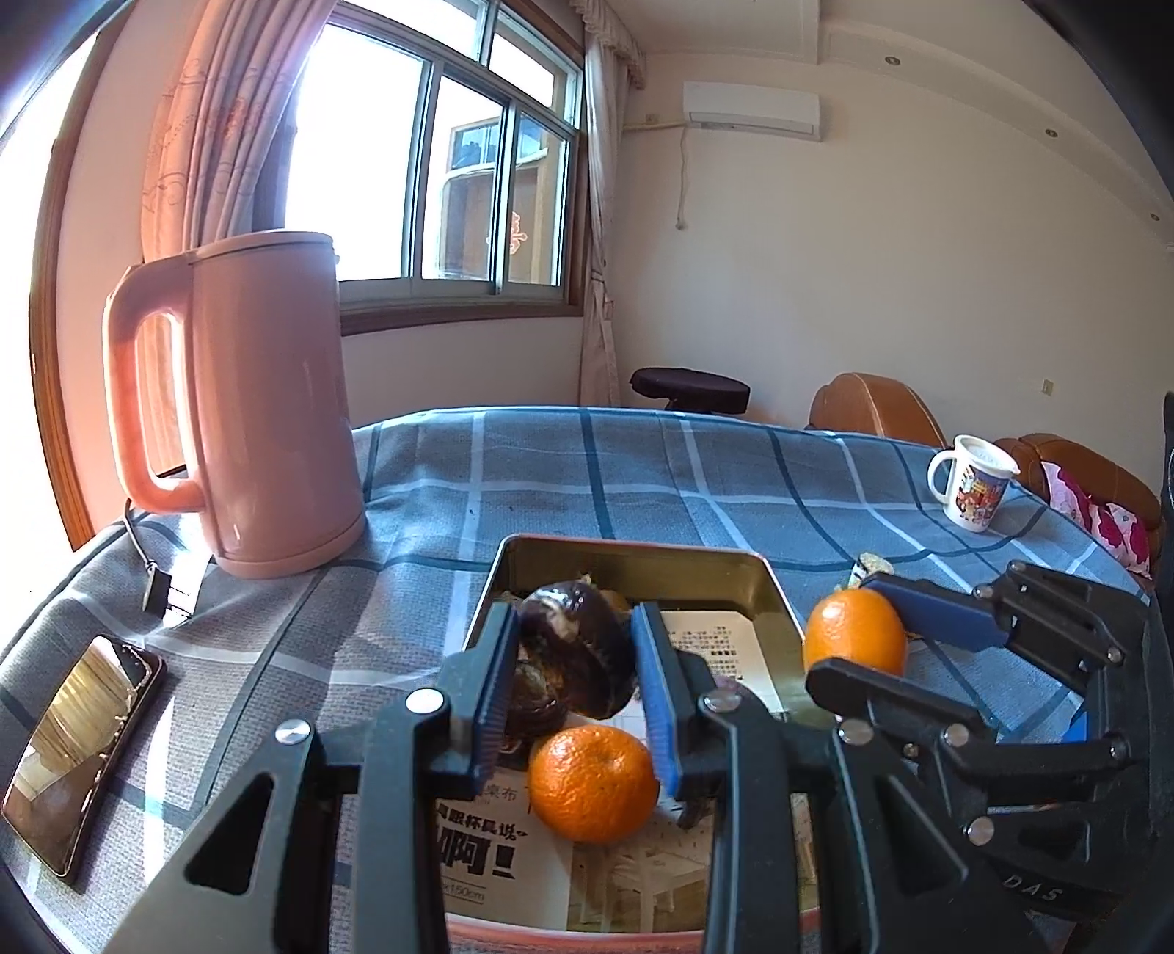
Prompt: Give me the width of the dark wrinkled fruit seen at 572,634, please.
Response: 2.5 centimetres

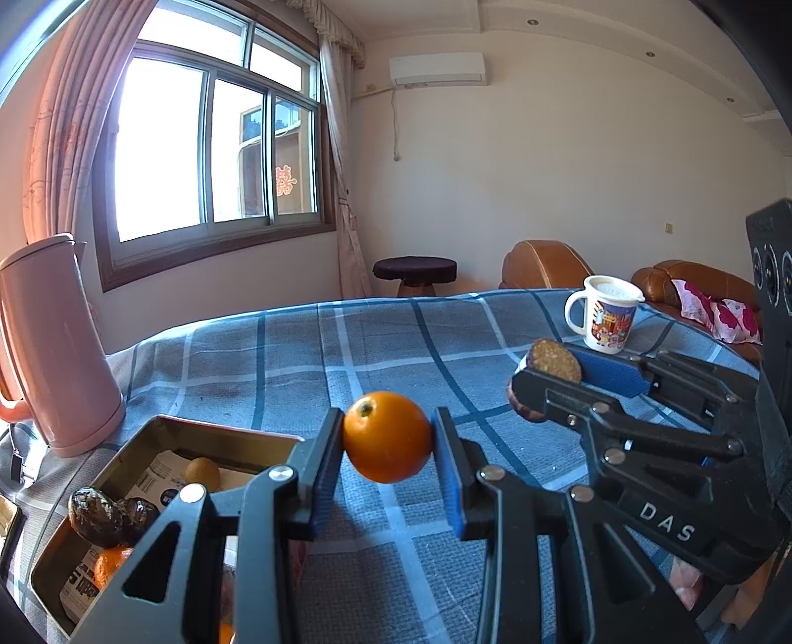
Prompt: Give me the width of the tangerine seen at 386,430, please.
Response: 3.1 centimetres

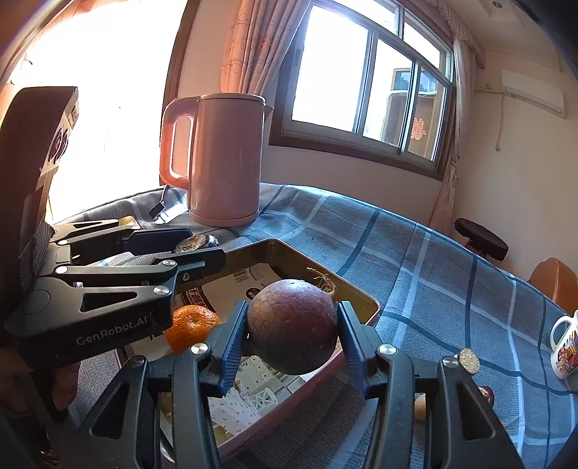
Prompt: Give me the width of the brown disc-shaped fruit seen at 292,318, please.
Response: 4.2 centimetres

